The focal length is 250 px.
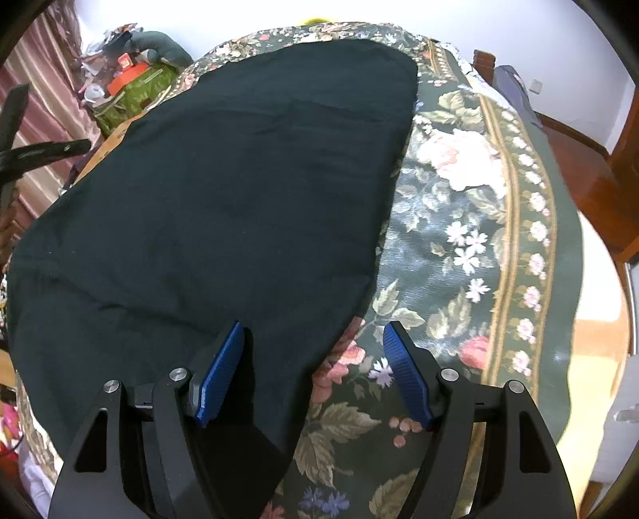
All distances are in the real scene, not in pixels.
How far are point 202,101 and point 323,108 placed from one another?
11.9cm

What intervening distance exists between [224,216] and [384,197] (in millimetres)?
92

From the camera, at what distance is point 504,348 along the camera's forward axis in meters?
0.097

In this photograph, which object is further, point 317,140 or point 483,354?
point 317,140

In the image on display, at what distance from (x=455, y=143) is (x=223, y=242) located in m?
0.156

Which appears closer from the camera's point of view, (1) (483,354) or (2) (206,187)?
(1) (483,354)

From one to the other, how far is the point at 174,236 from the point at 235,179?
0.051 m

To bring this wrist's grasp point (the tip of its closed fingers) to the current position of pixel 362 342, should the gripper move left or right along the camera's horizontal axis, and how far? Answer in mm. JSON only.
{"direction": "right", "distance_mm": 26}

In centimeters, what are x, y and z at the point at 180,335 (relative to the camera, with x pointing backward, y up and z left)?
(-11.5, -3.8, 7.0)

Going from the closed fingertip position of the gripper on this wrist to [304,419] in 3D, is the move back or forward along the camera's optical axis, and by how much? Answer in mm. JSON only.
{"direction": "back", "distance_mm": 25}

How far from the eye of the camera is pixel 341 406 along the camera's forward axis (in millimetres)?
109

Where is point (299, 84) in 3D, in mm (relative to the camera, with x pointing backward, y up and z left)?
(-163, 148, 10)

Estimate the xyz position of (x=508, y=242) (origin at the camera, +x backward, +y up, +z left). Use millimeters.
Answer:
(-105, 12, -109)

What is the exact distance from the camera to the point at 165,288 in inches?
4.79

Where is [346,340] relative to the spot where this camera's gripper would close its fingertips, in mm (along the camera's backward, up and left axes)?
(5, -3, -17)

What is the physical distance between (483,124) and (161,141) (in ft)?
0.853

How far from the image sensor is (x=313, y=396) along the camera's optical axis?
0.110 m

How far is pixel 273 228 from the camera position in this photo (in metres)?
0.132

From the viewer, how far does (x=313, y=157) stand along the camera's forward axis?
0.136 m

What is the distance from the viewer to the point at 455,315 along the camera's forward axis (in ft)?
0.376

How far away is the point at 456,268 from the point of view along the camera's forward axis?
0.386 feet

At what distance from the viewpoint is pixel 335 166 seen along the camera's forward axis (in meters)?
0.133

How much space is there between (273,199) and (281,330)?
0.072 metres

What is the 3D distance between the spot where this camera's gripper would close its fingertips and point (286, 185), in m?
0.084
